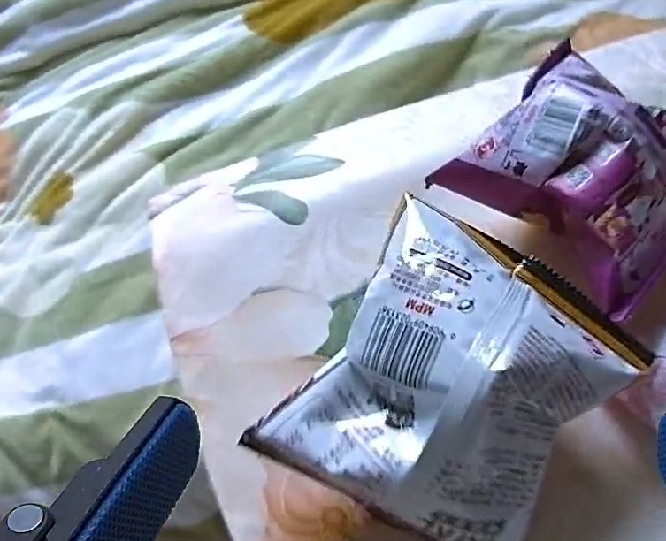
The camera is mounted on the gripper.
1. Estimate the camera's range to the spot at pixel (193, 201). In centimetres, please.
30.3 centimeters
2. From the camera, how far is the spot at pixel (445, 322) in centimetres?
17.4 centimeters
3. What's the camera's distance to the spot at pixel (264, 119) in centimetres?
57.4 centimeters
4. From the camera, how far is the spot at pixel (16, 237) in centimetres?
55.4 centimeters
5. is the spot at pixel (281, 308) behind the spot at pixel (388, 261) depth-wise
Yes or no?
yes
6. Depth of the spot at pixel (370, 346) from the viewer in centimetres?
18.8 centimeters
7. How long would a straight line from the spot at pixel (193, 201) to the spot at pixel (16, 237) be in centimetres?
38.3 centimeters
